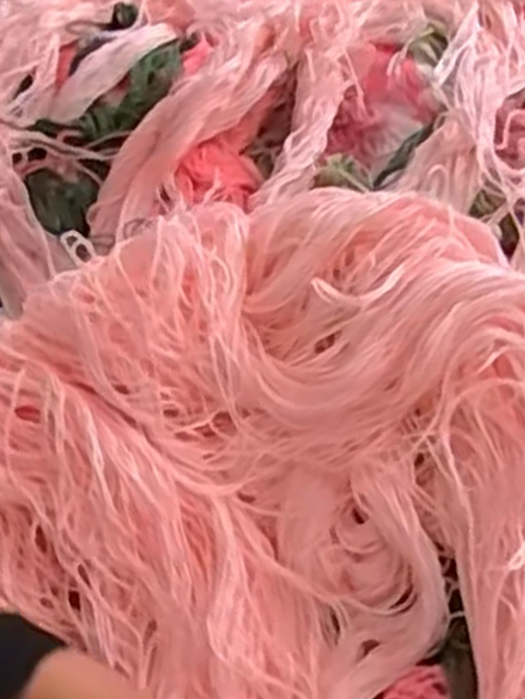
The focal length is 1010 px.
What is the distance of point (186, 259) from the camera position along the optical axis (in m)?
0.399

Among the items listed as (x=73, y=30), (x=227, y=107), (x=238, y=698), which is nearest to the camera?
(x=238, y=698)

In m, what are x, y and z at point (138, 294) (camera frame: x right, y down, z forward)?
(-0.048, -0.021, 0.384)

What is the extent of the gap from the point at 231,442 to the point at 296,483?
2.9 cm

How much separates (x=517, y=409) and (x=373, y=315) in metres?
0.061

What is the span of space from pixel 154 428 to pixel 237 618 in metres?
0.078

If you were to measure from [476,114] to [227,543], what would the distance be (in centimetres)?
22.4

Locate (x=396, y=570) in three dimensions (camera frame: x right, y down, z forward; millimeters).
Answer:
(48, 79, 363)

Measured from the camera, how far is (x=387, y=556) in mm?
364

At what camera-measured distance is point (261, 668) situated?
13.62 inches

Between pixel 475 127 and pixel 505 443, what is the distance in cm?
16.0

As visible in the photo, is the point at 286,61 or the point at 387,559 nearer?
the point at 387,559

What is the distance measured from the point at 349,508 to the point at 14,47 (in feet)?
1.110

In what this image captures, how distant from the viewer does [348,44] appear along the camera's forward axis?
501mm

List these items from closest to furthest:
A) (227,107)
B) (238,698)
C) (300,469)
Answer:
(238,698) → (300,469) → (227,107)

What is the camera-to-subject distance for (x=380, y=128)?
48.6 cm

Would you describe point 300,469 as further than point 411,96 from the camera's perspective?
No

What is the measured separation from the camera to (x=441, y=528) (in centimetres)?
36.0

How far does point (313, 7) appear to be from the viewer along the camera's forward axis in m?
0.502

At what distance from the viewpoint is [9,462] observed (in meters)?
0.386

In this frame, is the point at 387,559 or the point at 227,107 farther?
the point at 227,107

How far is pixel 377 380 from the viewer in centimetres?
37.2

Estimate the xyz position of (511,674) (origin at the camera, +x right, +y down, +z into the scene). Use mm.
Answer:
(76, 99, 310)
